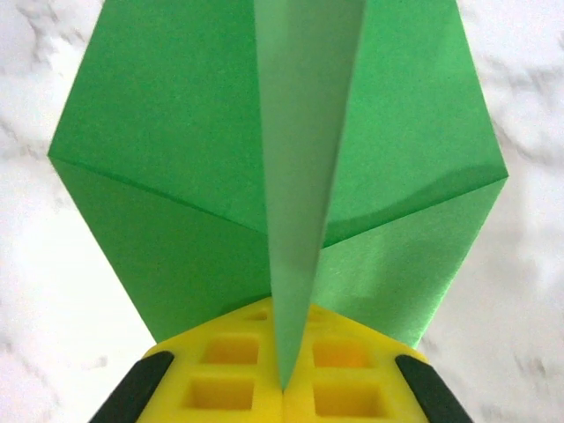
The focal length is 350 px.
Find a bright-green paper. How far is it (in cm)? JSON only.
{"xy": [361, 156], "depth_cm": 8.6}
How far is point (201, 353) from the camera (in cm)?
6.6
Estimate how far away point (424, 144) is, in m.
0.089
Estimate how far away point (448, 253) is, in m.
0.094
